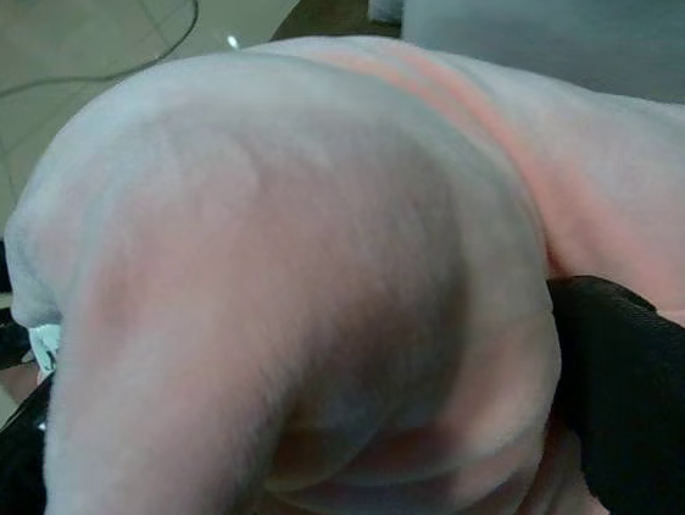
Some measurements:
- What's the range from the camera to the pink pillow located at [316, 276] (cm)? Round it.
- About 5 cm.
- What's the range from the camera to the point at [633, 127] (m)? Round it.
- About 0.10 m.
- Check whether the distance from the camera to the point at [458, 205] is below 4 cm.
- No.
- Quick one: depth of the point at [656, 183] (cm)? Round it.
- About 10 cm.
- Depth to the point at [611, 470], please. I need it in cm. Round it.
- About 7 cm.
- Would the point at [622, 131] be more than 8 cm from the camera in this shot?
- Yes.
